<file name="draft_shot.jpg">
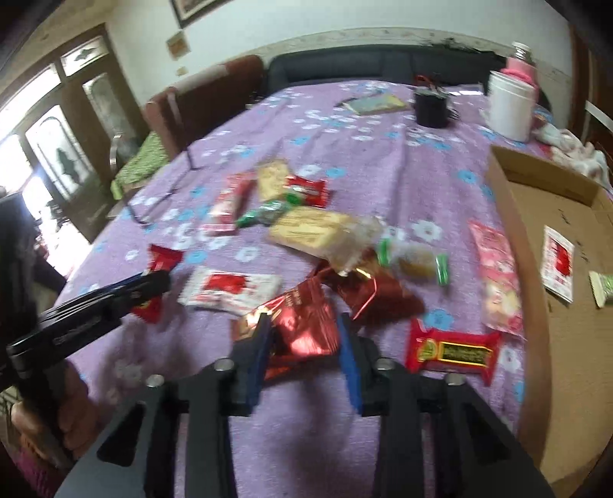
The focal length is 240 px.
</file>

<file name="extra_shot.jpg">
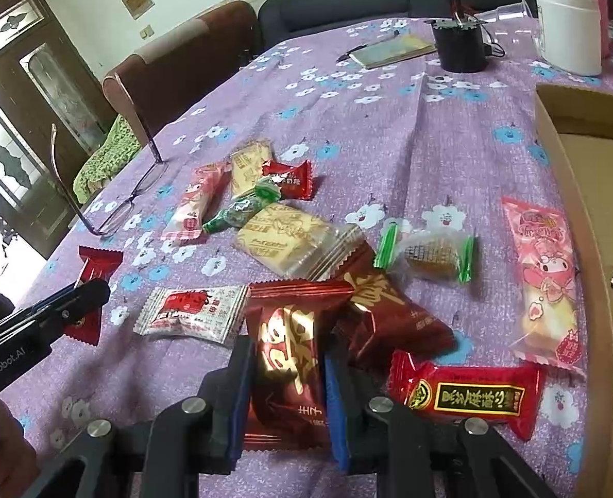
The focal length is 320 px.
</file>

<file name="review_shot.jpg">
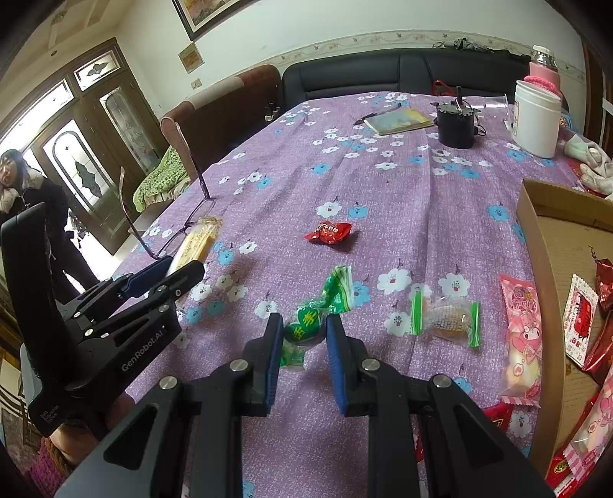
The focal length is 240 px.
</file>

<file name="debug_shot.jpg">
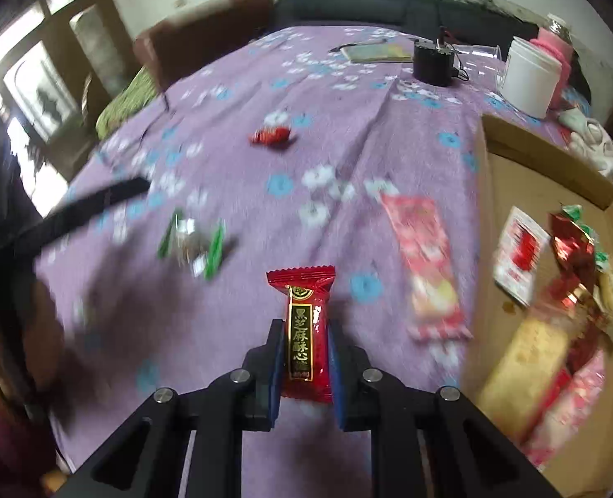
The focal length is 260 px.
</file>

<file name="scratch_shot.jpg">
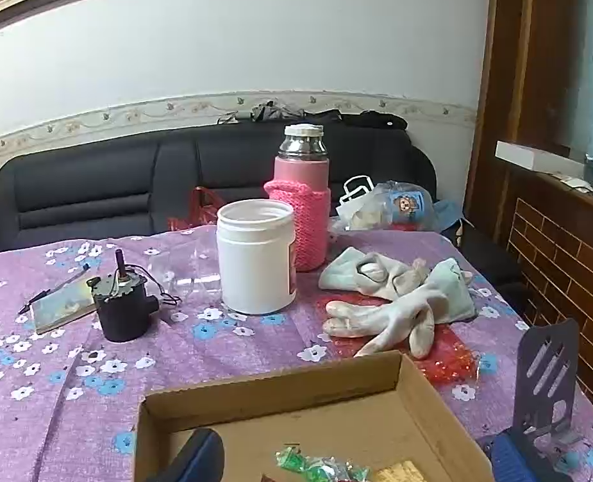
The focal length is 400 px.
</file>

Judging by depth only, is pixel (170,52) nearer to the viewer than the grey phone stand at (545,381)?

nope

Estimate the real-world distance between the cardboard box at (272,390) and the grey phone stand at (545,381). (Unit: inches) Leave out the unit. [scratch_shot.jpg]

7.4

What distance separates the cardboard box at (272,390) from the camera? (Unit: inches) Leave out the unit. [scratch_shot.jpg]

10.8

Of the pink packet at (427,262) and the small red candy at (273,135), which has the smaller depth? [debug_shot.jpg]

pink packet

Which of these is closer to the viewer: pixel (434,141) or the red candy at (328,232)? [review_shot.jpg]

red candy at (328,232)

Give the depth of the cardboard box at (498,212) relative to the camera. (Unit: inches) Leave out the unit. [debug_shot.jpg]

6.0

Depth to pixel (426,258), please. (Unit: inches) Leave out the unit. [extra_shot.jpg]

5.5

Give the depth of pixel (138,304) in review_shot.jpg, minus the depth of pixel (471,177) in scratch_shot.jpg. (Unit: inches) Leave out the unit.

-54.7

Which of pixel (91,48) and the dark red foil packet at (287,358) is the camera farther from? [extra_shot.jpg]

pixel (91,48)

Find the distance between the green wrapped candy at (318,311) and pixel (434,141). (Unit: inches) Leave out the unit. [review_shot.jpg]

12.4

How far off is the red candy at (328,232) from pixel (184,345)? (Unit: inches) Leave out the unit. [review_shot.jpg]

6.6

